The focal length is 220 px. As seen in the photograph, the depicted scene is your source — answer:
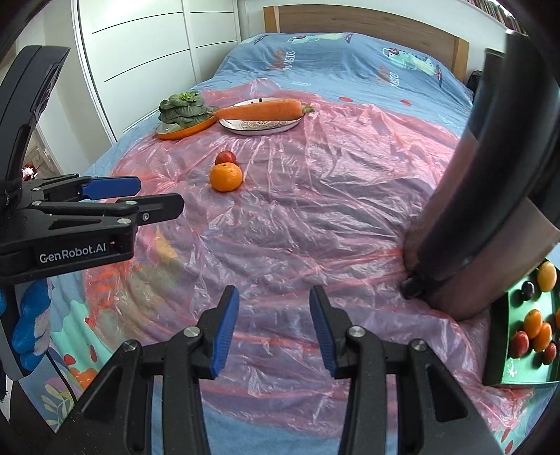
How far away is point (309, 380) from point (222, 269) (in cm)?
13.6

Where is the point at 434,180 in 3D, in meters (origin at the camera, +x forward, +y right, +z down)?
(0.243, 0.236, -0.079)

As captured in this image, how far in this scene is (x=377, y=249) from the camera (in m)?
0.21

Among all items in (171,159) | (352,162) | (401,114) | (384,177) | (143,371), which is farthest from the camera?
(401,114)

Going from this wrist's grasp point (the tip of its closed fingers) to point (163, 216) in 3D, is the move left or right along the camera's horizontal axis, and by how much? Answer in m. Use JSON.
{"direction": "left", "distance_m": 0.075}

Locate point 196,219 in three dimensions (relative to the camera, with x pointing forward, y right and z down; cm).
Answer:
(25.9, -9.7, -1.9)

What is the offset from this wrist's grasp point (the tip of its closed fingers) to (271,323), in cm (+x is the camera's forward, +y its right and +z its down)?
(4.8, -0.2, 4.1)

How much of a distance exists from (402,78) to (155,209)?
1.18 meters

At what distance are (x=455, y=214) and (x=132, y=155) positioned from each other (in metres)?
0.53

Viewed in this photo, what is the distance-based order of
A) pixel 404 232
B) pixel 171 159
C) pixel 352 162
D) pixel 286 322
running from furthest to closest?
1. pixel 171 159
2. pixel 352 162
3. pixel 404 232
4. pixel 286 322

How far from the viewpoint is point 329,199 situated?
0.25m

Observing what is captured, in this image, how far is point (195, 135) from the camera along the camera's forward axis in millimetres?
407

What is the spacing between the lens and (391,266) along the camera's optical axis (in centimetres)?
19.9

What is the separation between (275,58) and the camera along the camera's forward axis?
83.5 cm

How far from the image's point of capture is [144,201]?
0.378ft

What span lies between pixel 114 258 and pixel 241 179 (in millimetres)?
230

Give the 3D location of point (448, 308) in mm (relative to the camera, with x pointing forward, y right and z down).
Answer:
(152, 174, 73)

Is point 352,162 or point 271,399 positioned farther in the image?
point 352,162

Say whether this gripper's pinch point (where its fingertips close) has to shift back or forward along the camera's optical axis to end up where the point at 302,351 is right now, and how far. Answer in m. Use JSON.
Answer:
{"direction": "forward", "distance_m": 0.031}

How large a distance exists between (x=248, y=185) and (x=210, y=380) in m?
0.24

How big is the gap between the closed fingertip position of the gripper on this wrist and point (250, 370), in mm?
81

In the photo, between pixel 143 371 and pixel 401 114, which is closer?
pixel 143 371

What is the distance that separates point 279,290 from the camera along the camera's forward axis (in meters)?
0.20

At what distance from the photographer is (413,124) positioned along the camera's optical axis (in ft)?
1.27

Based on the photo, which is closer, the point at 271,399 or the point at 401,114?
the point at 271,399

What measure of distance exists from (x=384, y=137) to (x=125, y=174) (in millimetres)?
511

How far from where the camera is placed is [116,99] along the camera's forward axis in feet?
2.19
